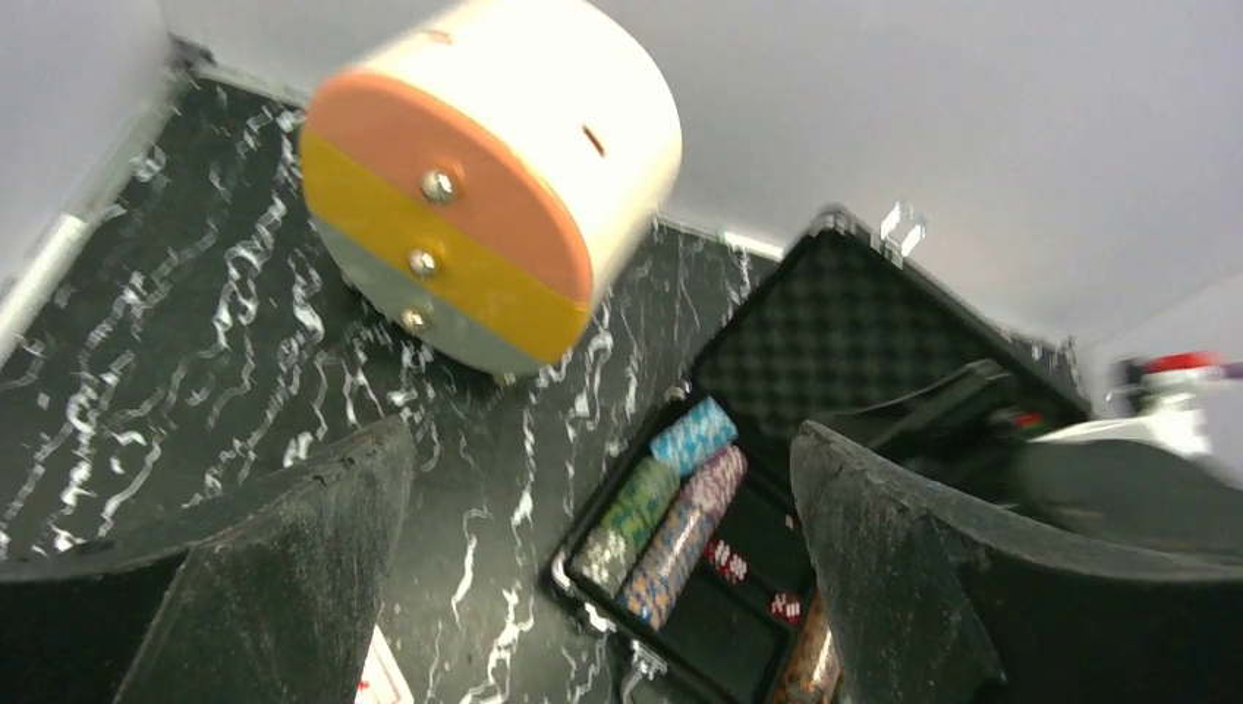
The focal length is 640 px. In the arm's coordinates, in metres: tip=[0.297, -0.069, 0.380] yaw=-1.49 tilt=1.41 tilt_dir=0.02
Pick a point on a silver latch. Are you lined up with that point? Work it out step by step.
Silver latch: at (903, 226)
Going straight down, the gripper lands at: (424, 627)
Gap right in the picture ~ 0.266 m
Gap up in the picture ~ 0.243 m
Picture right, in the arm's axes = (cos(yaw), sin(yaw)) = (cos(-1.49), sin(-1.49)) = (0.081, -0.997)
Picture up, in the arm's axes = (-sin(yaw), cos(yaw)) = (0.997, 0.081)
Move = gap right * picture right + gap up * picture up = 0.266 * (0.081, -0.997) + 0.243 * (0.997, 0.081) = (0.264, -0.246) m
New position = tip + move = (0.297, -0.069) + (0.264, -0.246) = (0.561, -0.315) m
Length of the move = sqrt(0.264**2 + (-0.246)**2) = 0.361 m
Lined up (within 0.02 m)? 0.361 >= 0.02, so no
